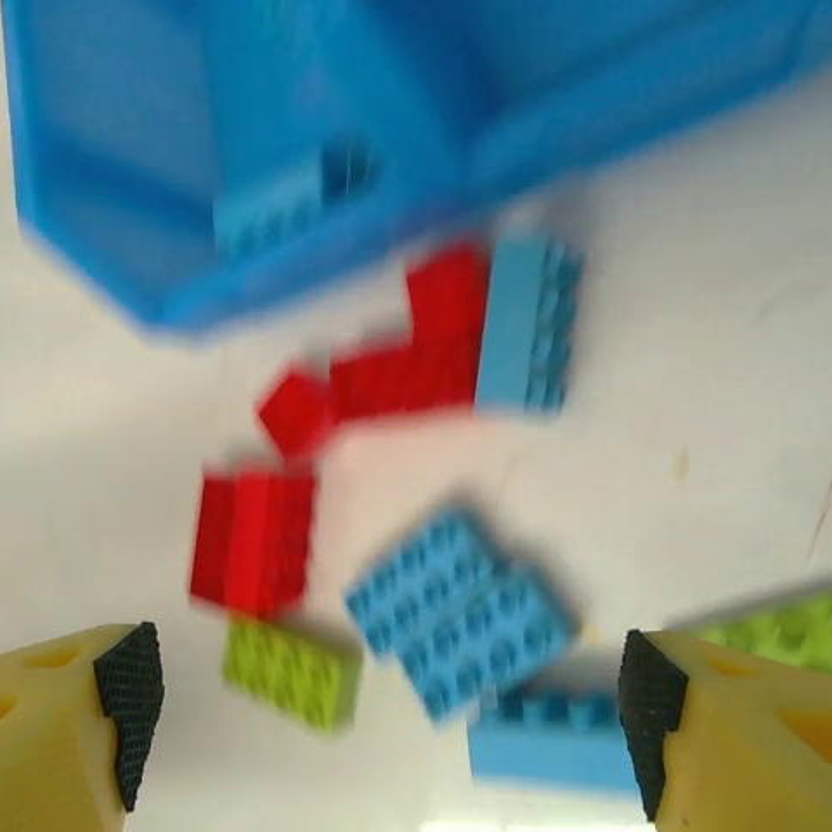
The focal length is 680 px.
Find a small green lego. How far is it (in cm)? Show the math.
Position in the image: (305, 676)
Opposite edges: (279, 708), (301, 635)
Apparent span = sqrt((301 - 279)^2 + (708 - 635)^2) = 76 px
Actual span ≈ 3.2 cm
Distance = focal length * actual span / apparent span = 680 * 3.2 / 76 = 28.6 cm
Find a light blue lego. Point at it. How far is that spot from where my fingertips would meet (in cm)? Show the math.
Where the fingertips would meet: at (391, 659), depth ≈ 9.4 cm
Light blue lego: at (444, 562), depth ≈ 25.9 cm
Ahead = object depth - fingertip depth = 25.9 - 9.4 = 16.5 cm
Right of the fingertips ≈ 2.3 cm
Down from the fingertips ≈ 2.2 cm
Straight-line distance = sqrt(ahead^2 + right^2 + down^2) = sqrt(16.5^2 + 2.3^2 + 2.2^2) = 16.8 cm
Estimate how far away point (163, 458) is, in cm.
37.4
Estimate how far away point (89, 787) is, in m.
0.074
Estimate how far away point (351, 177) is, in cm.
29.5
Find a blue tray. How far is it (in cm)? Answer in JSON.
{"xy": [221, 155], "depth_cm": 36.5}
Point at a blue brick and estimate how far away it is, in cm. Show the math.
Position in the image: (560, 741)
Opposite edges: (551, 786), (555, 694)
Apparent span = sqrt((555 - 551)^2 + (786 - 694)^2) = 92 px
Actual span ≈ 2.9 cm
Distance = focal length * actual span / apparent span = 680 * 2.9 / 92 = 21.4 cm
